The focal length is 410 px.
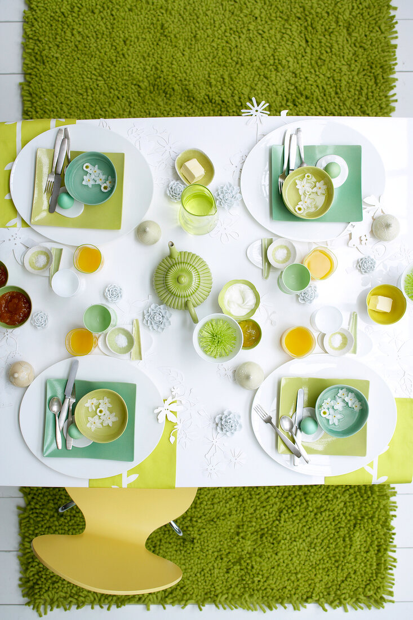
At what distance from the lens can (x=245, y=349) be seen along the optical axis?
1.00 metres

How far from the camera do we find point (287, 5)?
5.58 feet

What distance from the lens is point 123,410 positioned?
3.20ft

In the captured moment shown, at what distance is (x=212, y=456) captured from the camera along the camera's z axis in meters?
0.99

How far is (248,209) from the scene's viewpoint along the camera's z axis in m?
1.02

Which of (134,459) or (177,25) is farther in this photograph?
(177,25)

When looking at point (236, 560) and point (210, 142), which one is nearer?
point (210, 142)

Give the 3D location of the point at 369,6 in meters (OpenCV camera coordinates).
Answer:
(0.69, -1.27, 1.71)

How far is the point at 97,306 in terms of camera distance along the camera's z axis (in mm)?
1002

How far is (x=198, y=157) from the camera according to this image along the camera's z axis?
40.9 inches

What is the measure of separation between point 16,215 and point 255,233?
0.62 meters

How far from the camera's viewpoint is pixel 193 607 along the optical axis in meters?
1.54

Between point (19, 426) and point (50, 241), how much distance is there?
18.5 inches

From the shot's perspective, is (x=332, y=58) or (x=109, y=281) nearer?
(x=109, y=281)

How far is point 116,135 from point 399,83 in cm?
136

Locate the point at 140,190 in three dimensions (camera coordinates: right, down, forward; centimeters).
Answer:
(-17, -30, 103)

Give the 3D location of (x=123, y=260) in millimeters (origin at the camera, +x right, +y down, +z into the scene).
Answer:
(-212, -127, 1032)

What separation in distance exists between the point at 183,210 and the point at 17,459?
28.8 inches

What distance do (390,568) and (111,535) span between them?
1.10m

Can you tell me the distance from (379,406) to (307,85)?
1.36 m

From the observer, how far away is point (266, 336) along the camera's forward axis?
3.31 feet
